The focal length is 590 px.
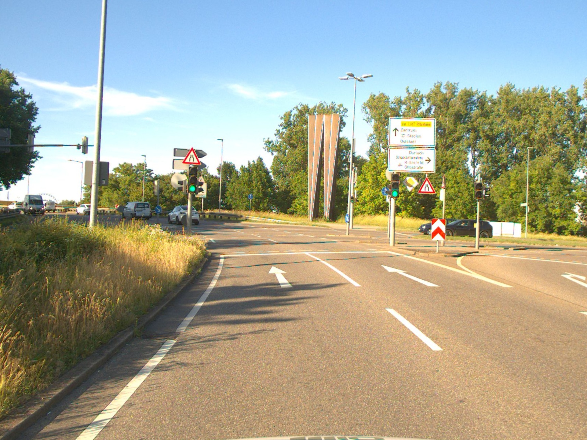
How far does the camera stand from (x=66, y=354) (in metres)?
5.92

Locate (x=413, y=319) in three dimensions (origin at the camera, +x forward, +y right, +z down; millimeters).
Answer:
(8814, 1787, 1417)

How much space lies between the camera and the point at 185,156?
85.4 feet

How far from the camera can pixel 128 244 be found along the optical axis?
1376 centimetres

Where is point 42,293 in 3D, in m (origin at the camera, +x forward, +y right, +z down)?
(7.61, -3.19, 0.89)

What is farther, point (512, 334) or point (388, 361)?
point (512, 334)

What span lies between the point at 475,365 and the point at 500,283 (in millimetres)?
8001

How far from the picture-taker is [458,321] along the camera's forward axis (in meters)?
8.74

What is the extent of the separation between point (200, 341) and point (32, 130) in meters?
46.7

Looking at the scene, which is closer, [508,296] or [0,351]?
[0,351]

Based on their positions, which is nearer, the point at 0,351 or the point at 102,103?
the point at 0,351

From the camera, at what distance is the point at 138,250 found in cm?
1344

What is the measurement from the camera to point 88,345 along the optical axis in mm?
6469

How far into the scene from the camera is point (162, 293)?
34.8 feet

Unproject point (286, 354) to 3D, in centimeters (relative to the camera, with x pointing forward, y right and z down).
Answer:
(671, -8, 145)

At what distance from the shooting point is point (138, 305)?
8820 millimetres

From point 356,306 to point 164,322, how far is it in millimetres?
3272

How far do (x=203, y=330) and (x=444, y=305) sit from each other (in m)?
4.48

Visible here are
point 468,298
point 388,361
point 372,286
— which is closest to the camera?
point 388,361

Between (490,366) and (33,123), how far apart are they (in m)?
51.1

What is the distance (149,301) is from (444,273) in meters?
8.81

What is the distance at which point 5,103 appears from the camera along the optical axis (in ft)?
156

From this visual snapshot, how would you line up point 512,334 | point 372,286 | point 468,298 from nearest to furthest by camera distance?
1. point 512,334
2. point 468,298
3. point 372,286
